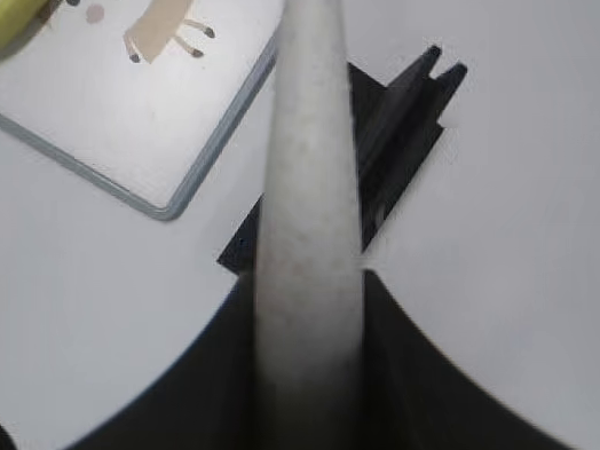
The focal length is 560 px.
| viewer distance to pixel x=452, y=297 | 38 centimetres |
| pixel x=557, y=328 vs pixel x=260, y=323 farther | pixel x=557, y=328 |
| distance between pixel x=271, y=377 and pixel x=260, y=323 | 1 centimetre |
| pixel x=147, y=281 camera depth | 37 centimetres |
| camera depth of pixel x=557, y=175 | 37 centimetres |
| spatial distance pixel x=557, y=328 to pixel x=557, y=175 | 10 centimetres |
